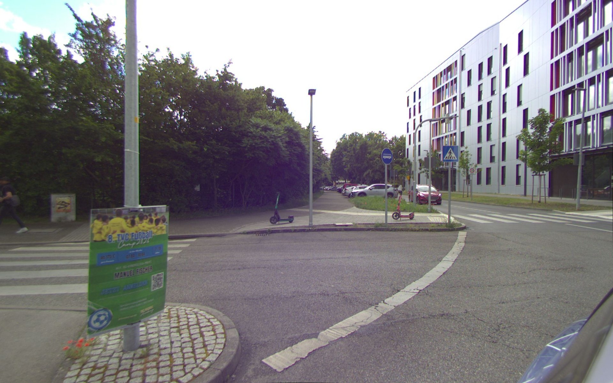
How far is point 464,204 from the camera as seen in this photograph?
955 inches

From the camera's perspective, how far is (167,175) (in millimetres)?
16087

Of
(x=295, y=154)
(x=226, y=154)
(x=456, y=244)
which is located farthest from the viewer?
(x=295, y=154)

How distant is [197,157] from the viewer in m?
15.4

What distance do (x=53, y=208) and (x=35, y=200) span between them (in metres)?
3.19

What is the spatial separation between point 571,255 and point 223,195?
17755 millimetres

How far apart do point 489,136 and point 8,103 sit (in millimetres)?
46835

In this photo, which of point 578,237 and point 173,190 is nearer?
point 578,237

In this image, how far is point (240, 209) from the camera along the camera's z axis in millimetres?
18127

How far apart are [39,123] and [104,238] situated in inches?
232

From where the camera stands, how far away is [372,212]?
16545 millimetres

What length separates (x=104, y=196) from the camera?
17.2 metres

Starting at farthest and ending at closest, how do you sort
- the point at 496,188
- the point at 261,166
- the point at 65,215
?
the point at 496,188
the point at 261,166
the point at 65,215

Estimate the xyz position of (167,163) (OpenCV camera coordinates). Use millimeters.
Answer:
(-6239, -1082, 14611)

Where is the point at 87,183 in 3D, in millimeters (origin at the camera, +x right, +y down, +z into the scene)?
(-11351, -237, 16754)

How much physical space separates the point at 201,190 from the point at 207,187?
784 mm

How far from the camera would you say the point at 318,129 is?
31743 mm

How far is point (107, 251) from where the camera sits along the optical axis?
26.5 feet

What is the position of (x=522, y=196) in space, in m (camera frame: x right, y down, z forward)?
(19.72, 0.70, 28.35)

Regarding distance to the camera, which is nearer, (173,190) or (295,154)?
(173,190)

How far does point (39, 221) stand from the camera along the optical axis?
13.0 meters

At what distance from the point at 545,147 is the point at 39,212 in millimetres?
29361

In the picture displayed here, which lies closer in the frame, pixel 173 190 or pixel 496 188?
pixel 173 190
